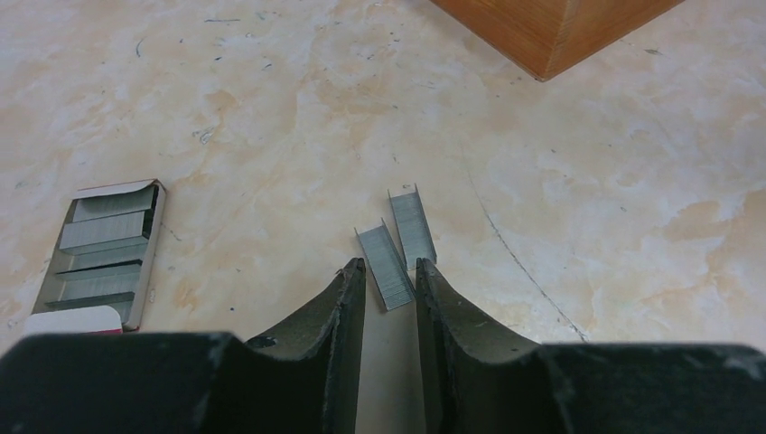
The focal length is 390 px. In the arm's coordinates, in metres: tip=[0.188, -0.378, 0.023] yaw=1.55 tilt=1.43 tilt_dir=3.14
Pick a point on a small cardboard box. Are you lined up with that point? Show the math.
Small cardboard box: at (99, 268)
Where the gripper would land, going straight down: (391, 276)
Error right in the picture: about -0.122 m
Error up in the picture: about 0.003 m
Picture right, in the arm's axes = (cos(yaw), sin(yaw)) = (cos(1.55), sin(1.55)) = (0.021, 1.000)
Picture up, in the arm's axes = (-sin(yaw), cos(yaw)) = (-1.000, 0.021)
Move = error right * picture right + error up * picture up = -0.122 * (0.021, 1.000) + 0.003 * (-1.000, 0.021) = (-0.006, -0.122) m
Goal = tip + move = (0.188, -0.378) + (-0.006, -0.122) = (0.182, -0.500) m
Distance to move = sqrt((-0.006)^2 + (-0.122)^2) = 0.122 m
Lined up (within 0.02 m)? 0.122 >= 0.02, so no
